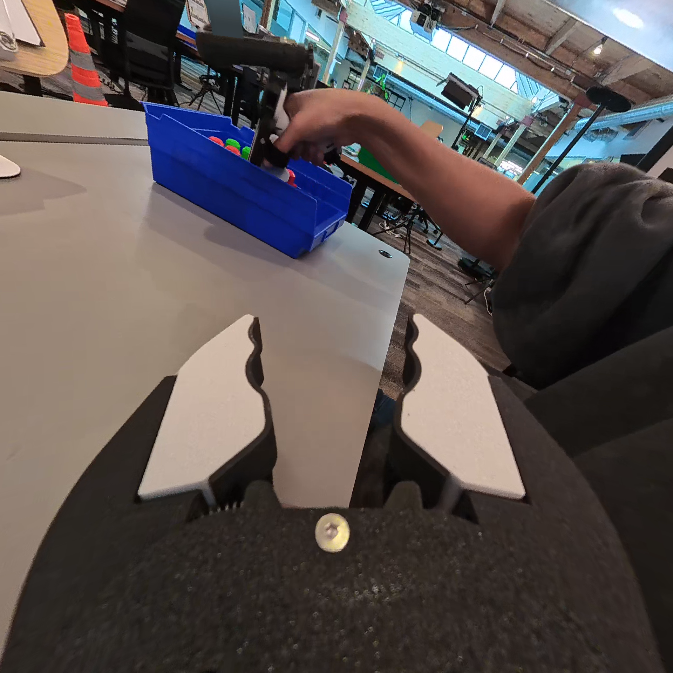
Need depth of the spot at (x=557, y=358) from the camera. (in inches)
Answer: about 12.6 inches
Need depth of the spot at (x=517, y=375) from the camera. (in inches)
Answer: about 14.4 inches
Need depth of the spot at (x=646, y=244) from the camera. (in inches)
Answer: about 10.0 inches
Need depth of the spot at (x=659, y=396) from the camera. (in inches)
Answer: about 8.2 inches
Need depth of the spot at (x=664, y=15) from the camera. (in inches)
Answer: about 101.0 inches
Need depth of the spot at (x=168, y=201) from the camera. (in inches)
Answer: about 17.0 inches
